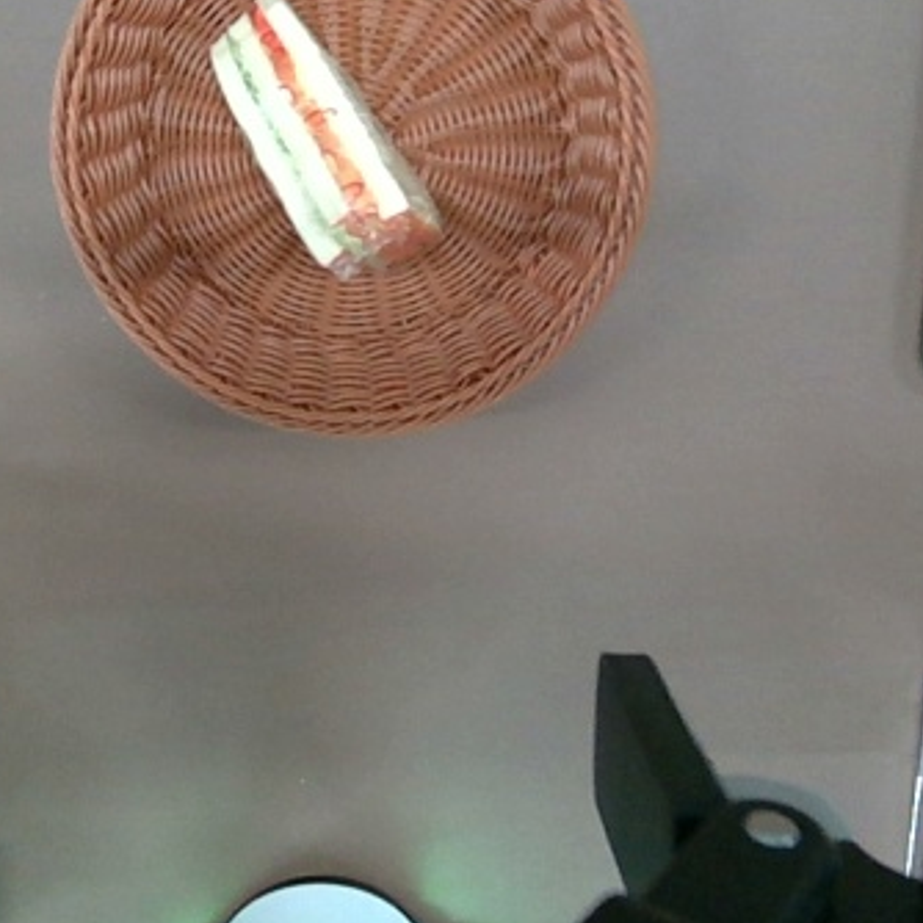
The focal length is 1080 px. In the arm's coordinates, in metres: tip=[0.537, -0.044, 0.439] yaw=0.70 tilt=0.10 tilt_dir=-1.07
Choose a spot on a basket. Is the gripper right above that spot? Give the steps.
Basket: at (476, 20)
Going straight down, the gripper lands at: (351, 259)
Gap right in the picture ≈ 0.062 m
Gap up in the picture ≈ 0.100 m
Picture right, in the arm's axes = (cos(yaw), sin(yaw)) = (cos(0.70), sin(0.70)) = (0.765, 0.644)
Picture up, in the arm's axes = (-sin(yaw), cos(yaw)) = (-0.644, 0.765)
Move = gap right × picture right + gap up × picture up = 0.062 × (0.765, 0.644) + 0.100 × (-0.644, 0.765) = (-0.017, 0.116) m
Goal = tip + move = (0.537, -0.044) + (-0.017, 0.116) = (0.520, 0.072) m
Distance to move = √((-0.017)² + 0.116²) = 0.117 m
Lined up (within 0.02 m)? 0.117 ≥ 0.02, so no
